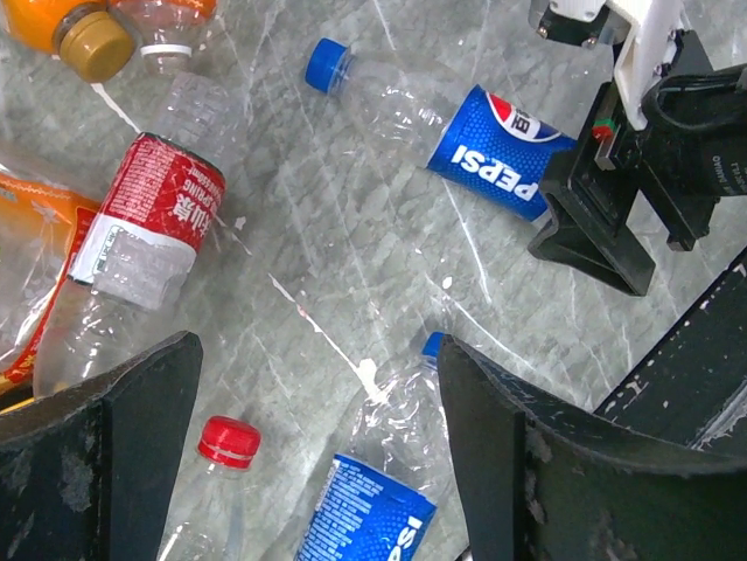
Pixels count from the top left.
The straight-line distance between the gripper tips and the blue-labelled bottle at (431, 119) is 243 mm.
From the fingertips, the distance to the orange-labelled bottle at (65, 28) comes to 263 mm.
